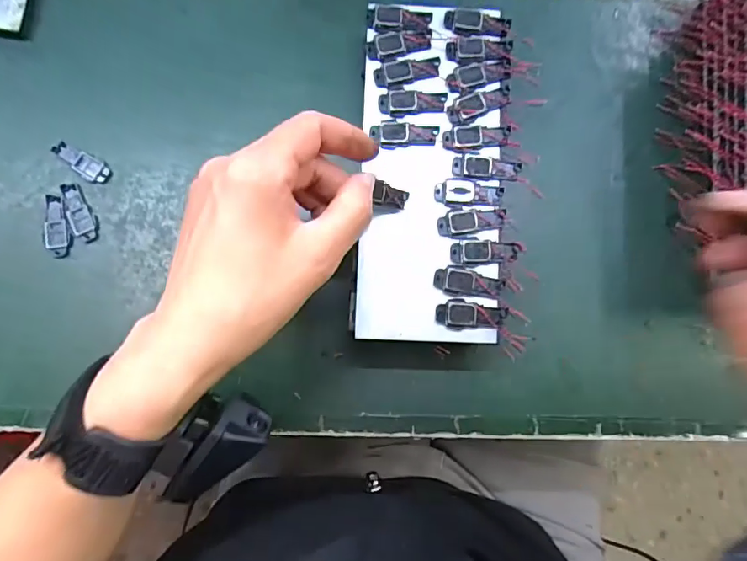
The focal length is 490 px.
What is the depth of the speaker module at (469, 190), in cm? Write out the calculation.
Opposite edges: (433, 192), (504, 192)
Real size ≈ 4.1 cm
Size in pixels = 504 - 433 = 71 px
Distance = focal length * real size / size in pixels = 490 * 4.1 / 71 = 28.3 cm
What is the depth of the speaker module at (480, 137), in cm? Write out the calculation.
Opposite edges: (441, 139), (510, 134)
Real size ≈ 4.0 cm
Size in pixels = sqrt((510 - 441)^2 + (139 - 134)^2) = 69 px
Distance = focal length * real size / size in pixels = 490 * 4.0 / 69 = 28.4 cm
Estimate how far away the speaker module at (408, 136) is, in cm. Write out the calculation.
Opposite edges: (369, 134), (438, 134)
Real size ≈ 4.1 cm
Size in pixels = 438 - 369 = 69 px
Distance = focal length * real size / size in pixels = 490 * 4.1 / 69 = 29.1 cm
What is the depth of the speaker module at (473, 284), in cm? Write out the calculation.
Opposite edges: (434, 277), (501, 290)
Real size ≈ 3.9 cm
Size in pixels = sqrt((501 - 434)^2 + (290 - 277)^2) = 68 px
Distance = focal length * real size / size in pixels = 490 * 3.9 / 68 = 28.1 cm
